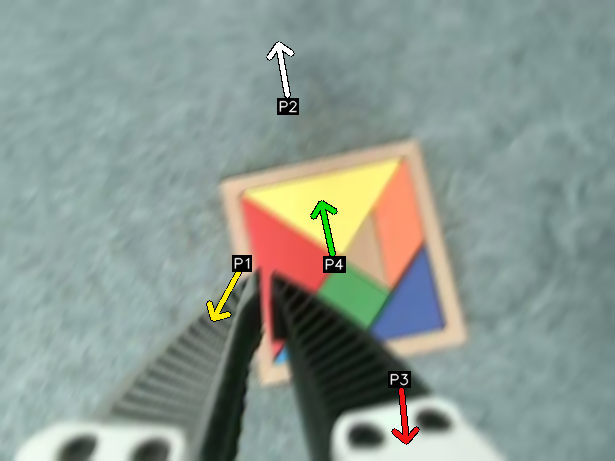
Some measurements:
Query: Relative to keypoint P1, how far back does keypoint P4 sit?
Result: 13.8 cm
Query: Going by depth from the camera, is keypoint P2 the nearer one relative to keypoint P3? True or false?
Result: False
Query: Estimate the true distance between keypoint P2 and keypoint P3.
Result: 23.2 cm
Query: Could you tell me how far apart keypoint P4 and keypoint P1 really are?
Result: 14.6 cm
